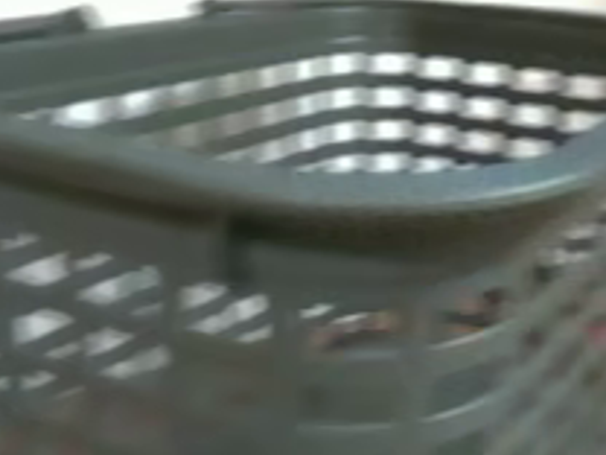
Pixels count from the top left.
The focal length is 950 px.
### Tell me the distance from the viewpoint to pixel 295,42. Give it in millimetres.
Depth: 597 mm.

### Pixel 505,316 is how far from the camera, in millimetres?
Approximately 251 mm.

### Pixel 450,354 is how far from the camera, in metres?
I'd say 0.244 m.

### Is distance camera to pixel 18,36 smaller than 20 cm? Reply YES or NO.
NO

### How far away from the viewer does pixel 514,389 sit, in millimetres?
I'd say 271 mm.

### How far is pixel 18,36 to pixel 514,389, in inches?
Approximately 11.1 in.

